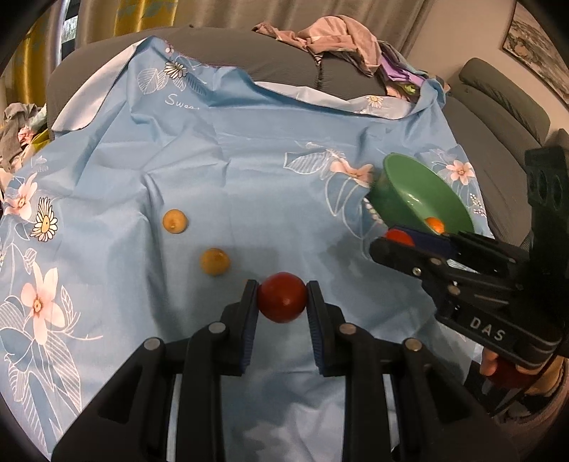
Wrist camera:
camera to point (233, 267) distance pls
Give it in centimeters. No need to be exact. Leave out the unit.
21
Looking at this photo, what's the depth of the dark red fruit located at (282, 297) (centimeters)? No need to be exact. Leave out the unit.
10
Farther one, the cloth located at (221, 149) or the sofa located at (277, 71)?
sofa
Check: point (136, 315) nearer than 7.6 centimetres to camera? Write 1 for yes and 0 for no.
0
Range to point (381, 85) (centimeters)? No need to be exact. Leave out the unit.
58
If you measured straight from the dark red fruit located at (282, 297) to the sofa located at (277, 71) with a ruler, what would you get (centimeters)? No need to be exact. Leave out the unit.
57
